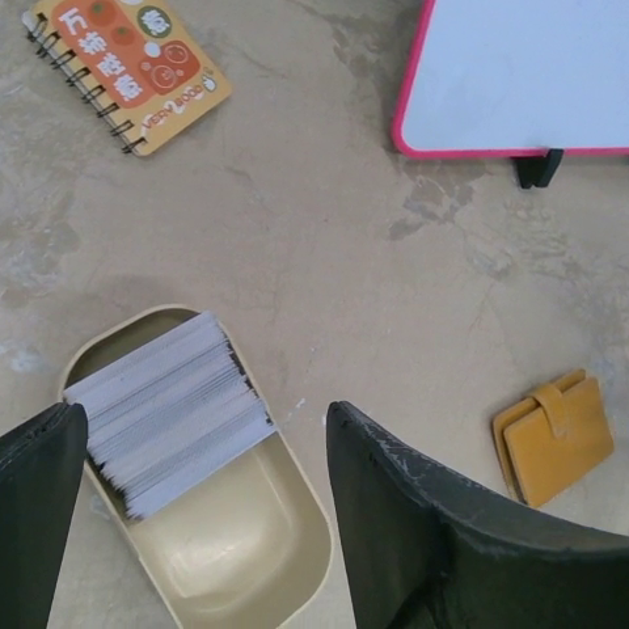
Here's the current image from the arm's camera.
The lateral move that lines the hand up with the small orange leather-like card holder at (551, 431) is 24.9 centimetres right.
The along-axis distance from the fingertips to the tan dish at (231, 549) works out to 4.7 centimetres.
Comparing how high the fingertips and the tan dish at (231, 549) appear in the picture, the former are higher.
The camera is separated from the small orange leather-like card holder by 42.5 centimetres.
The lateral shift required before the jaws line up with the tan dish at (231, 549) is 0.6 centimetres right.
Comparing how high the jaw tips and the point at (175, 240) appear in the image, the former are lower.
